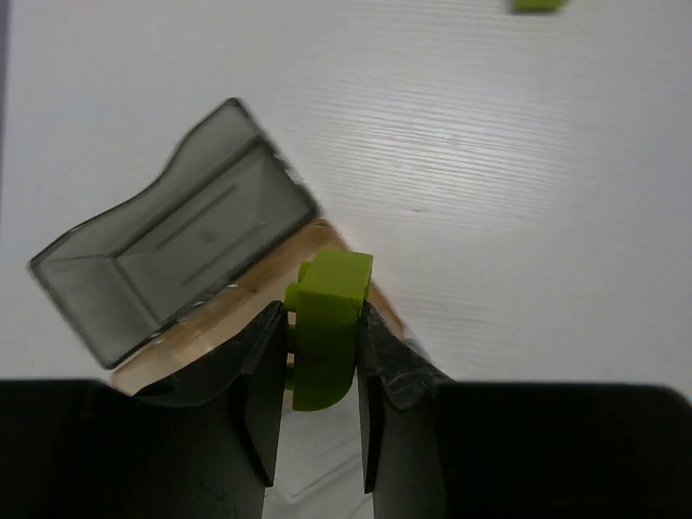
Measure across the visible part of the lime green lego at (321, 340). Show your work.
Actual span: about 5.6 cm
Edge pixels: (313, 410), (333, 249)
Span in the image = sqrt((333 - 313)^2 + (410 - 249)^2) = 162 px
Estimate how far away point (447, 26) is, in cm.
27.8
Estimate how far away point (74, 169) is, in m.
0.306
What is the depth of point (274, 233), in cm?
29.8
